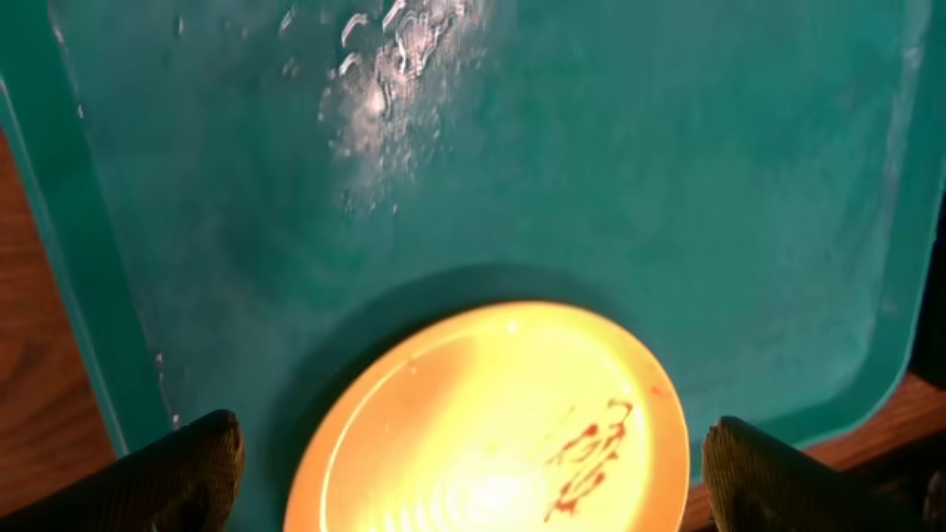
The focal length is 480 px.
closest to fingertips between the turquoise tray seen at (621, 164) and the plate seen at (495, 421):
plate
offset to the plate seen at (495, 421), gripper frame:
1.0 cm right, 8.3 cm down, 9.0 cm forward
